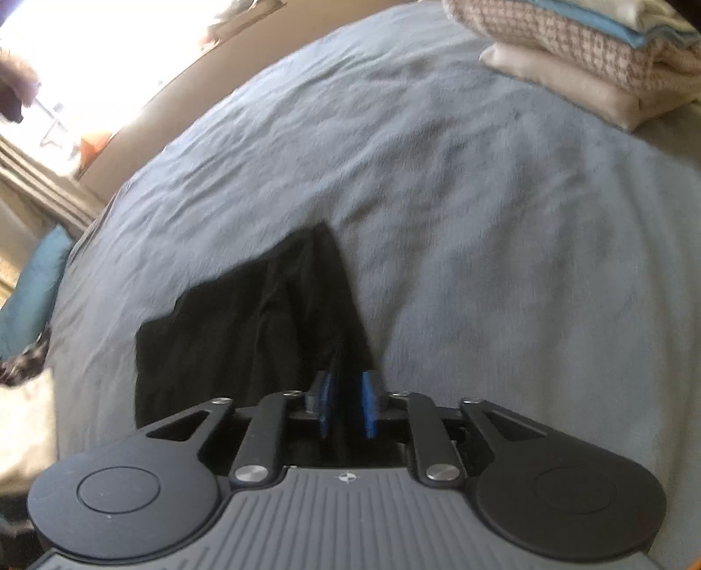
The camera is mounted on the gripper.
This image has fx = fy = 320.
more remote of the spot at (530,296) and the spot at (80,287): the spot at (80,287)
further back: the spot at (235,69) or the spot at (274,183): the spot at (235,69)
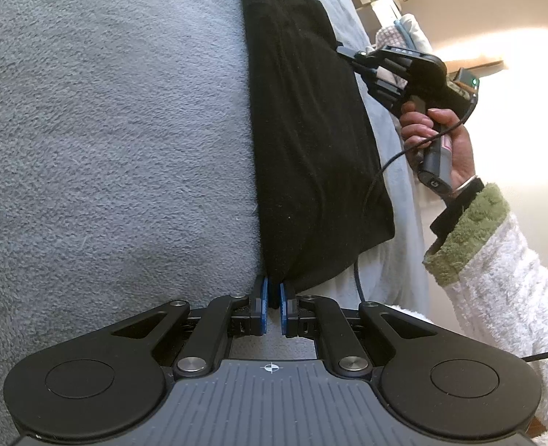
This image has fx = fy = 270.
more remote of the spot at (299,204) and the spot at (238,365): the spot at (299,204)
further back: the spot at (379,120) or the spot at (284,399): the spot at (379,120)
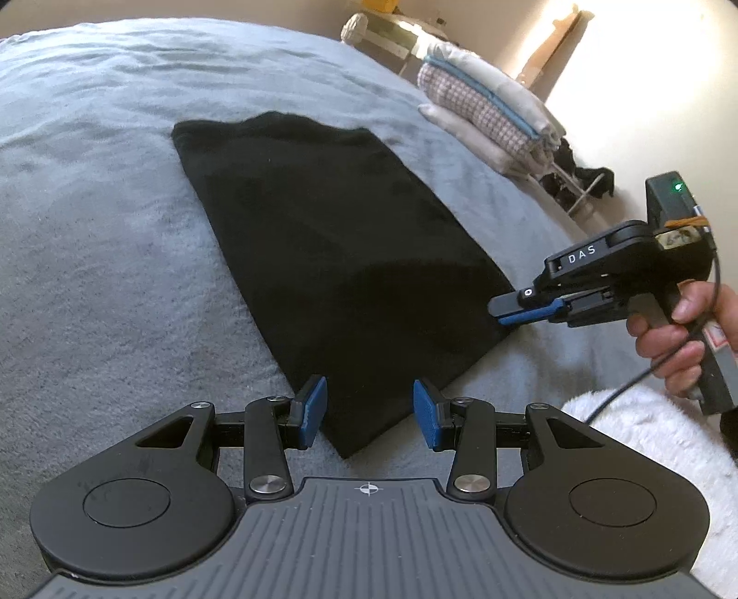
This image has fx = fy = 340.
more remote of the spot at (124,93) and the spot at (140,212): the spot at (124,93)
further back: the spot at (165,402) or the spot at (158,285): the spot at (158,285)
